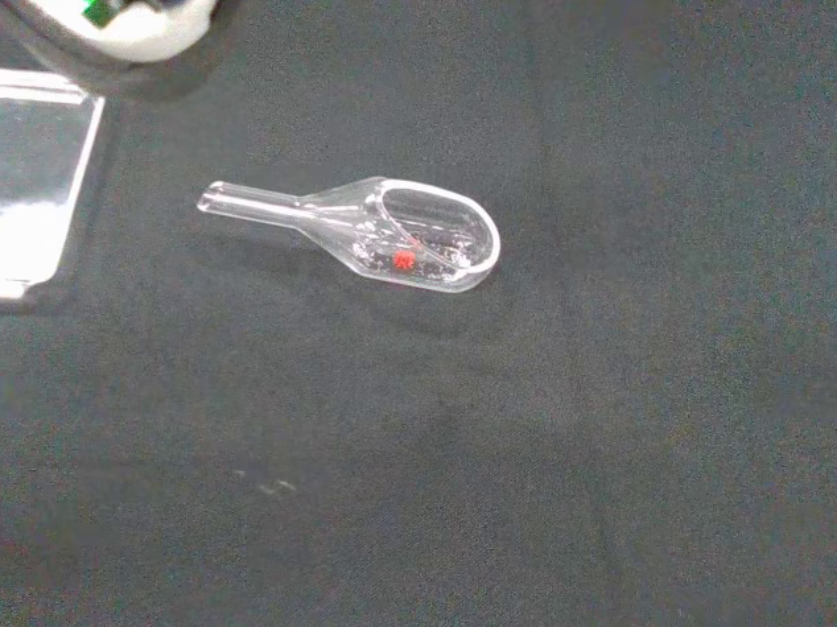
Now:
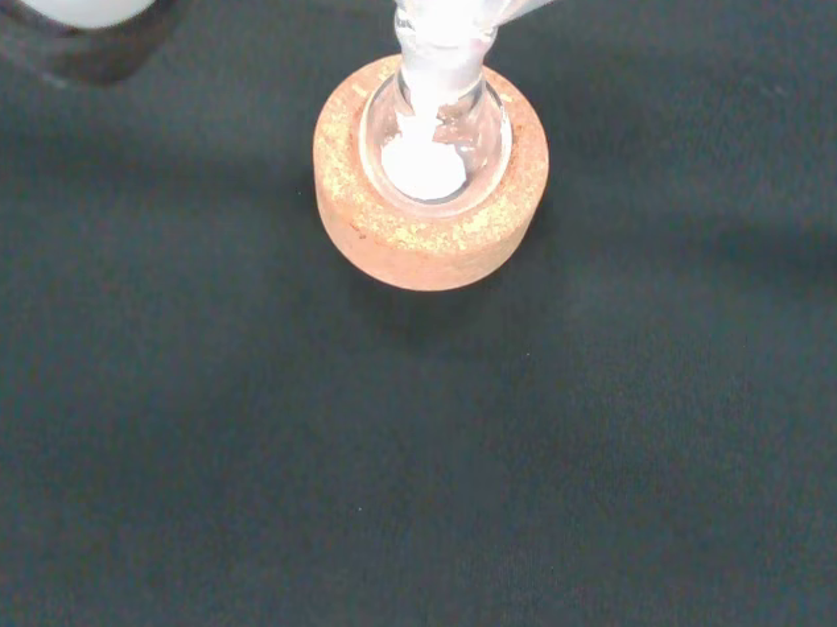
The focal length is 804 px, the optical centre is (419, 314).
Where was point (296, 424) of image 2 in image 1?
out of view
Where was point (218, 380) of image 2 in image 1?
out of view
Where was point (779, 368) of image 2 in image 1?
out of view
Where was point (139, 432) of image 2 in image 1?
out of view
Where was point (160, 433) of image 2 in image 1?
out of view
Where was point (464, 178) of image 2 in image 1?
out of view
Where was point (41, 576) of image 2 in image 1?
out of view
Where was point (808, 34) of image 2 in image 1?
[331, 393]
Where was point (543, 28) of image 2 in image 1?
out of view
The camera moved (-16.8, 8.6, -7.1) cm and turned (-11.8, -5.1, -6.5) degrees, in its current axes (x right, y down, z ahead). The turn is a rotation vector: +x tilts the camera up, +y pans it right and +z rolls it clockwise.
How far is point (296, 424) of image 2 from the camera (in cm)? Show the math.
Same point in image 1: out of view, so can't triangulate
Depth ≈ 26.1 cm
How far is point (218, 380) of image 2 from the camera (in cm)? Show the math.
Same point in image 1: out of view, so can't triangulate
Depth ≈ 26.4 cm
